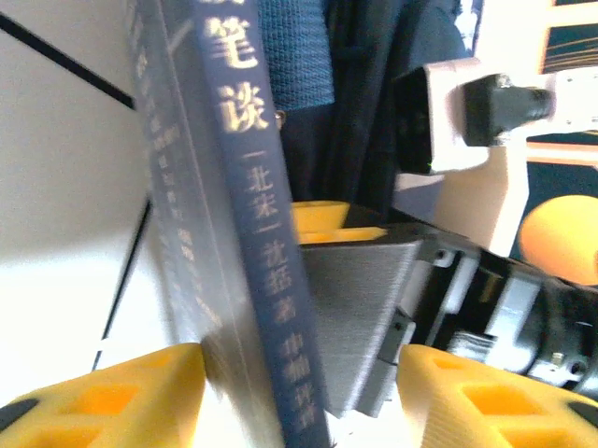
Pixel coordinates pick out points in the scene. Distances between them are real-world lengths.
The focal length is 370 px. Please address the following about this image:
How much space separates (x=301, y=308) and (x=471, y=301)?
8.6 centimetres

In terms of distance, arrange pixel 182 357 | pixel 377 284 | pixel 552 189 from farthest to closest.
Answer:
pixel 552 189 → pixel 377 284 → pixel 182 357

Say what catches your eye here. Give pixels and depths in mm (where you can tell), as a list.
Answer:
- navy book (234, 234): 55 mm
- student bag (374, 93)

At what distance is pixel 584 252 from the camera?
691mm

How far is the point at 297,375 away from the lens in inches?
2.39

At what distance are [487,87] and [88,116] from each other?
131 mm

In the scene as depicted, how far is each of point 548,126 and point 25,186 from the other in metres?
0.17

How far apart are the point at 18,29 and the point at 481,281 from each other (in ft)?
0.50

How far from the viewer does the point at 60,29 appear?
4.10 inches

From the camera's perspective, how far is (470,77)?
0.13 meters

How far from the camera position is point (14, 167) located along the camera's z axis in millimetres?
101

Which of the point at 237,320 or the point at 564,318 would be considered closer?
the point at 237,320

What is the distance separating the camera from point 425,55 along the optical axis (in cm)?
18.8

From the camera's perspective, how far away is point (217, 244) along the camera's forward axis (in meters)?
0.06

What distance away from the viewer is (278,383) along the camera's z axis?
0.194 feet

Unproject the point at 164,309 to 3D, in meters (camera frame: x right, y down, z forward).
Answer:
(-0.056, 0.035, 0.155)

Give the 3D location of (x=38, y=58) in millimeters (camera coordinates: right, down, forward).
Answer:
(-71, -46, 101)
